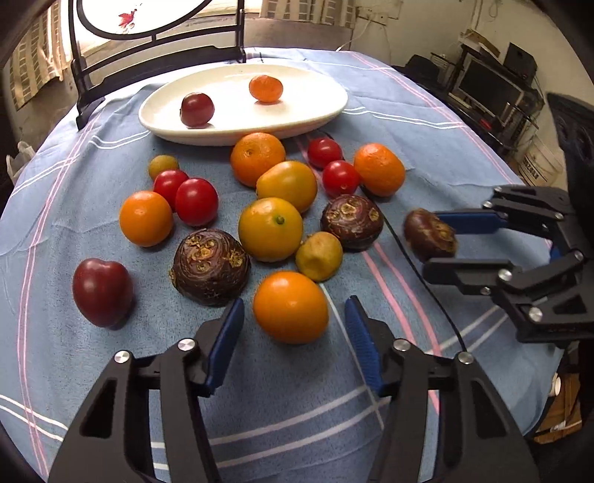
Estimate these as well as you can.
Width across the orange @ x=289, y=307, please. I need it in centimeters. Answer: 3.8 cm
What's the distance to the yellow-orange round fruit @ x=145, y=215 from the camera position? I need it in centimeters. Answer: 12.0 cm
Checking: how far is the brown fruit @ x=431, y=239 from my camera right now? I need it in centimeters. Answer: 10.7 cm
